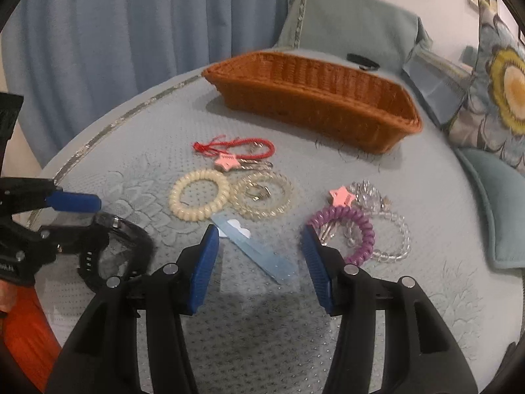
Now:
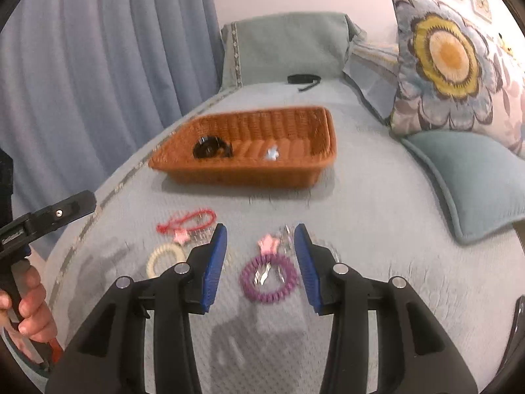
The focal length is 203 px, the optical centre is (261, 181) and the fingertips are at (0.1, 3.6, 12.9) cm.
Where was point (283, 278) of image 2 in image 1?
[355, 242]
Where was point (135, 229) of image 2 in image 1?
[162, 144]
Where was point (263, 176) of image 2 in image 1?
[338, 124]
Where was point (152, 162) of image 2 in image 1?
[206, 72]
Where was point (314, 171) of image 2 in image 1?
[400, 133]
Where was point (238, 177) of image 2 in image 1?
[305, 116]
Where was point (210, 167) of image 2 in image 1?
[286, 88]
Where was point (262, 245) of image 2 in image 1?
[335, 196]
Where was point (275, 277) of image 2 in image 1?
[342, 239]
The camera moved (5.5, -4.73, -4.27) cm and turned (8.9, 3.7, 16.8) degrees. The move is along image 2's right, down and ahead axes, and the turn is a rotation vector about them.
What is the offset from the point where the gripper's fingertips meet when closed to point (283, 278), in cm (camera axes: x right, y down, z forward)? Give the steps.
In image 1: (355, 242)
Lens distortion: too large to triangulate
Depth by eye ~ 18.2 cm
Right of the camera ~ 2.1 cm
Down from the camera ~ 9.5 cm
Offset = (right, down, depth) - fingertips = (2.1, 9.5, 18.2) - (0.1, 3.6, 12.9) = (2.0, 5.9, 5.3) cm
Between the fingers? no
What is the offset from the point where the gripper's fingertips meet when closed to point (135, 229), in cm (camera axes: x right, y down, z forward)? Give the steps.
In image 1: (162, 144)
Lens distortion: too large to triangulate
Depth by eye ~ 26.4 cm
Right of the camera ~ -19.7 cm
Down from the camera ~ 7.5 cm
Offset = (right, down, depth) - fingertips = (-19.7, 7.5, 26.4) - (0.1, 3.6, 12.9) = (-19.8, 3.9, 13.5) cm
Between the fingers? no
